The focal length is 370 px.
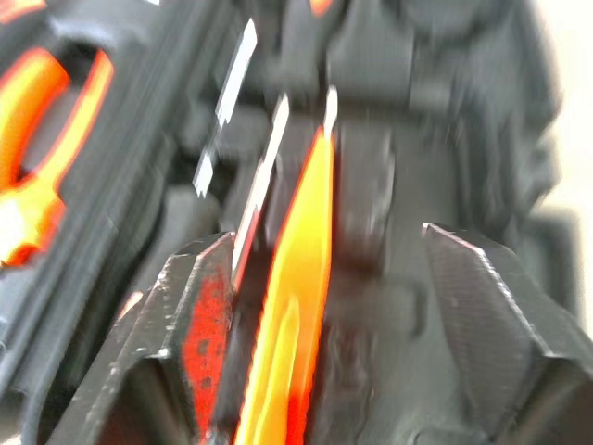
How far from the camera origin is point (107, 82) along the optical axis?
0.145 meters

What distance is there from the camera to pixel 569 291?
4.62 inches

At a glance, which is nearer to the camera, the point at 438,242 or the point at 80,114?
the point at 438,242

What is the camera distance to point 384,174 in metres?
0.133

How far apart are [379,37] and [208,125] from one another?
8.4 cm

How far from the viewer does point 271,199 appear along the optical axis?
0.126m

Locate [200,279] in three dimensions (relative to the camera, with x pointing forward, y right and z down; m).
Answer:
(0.071, -0.018, 0.011)

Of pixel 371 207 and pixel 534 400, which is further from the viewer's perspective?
pixel 371 207

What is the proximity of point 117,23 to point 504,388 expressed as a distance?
194mm

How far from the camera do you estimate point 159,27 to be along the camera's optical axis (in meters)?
0.157

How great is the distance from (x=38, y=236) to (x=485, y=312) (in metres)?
0.127

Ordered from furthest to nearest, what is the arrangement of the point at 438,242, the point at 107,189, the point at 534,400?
the point at 107,189, the point at 438,242, the point at 534,400

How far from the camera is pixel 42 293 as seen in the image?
10.3 cm

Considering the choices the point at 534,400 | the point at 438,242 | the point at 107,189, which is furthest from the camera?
the point at 107,189

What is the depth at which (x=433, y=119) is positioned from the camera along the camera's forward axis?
146 mm

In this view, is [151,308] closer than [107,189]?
Yes

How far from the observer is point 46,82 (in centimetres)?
15.4

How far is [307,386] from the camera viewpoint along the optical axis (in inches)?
3.84

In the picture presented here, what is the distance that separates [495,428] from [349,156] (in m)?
0.096

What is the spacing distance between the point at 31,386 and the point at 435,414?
0.112 m

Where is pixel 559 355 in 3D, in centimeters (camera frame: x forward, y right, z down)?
(5.6, 4.1, 2.1)

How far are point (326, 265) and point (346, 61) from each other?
0.305 feet

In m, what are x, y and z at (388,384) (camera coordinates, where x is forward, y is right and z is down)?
(0.106, 0.027, 0.047)
